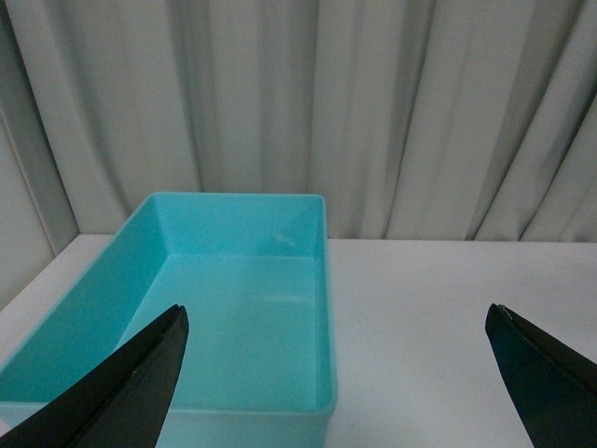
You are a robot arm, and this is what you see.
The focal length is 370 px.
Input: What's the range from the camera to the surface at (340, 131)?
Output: ~50.0 cm
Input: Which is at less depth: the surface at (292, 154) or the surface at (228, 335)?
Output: the surface at (228, 335)
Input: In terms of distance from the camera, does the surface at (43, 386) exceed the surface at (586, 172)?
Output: no
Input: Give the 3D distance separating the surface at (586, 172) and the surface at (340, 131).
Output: ~36.2 cm
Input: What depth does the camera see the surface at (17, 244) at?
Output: ~48.9 cm
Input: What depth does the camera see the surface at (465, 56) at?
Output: ~43.4 cm
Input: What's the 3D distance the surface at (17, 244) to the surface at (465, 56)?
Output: ~61.3 cm
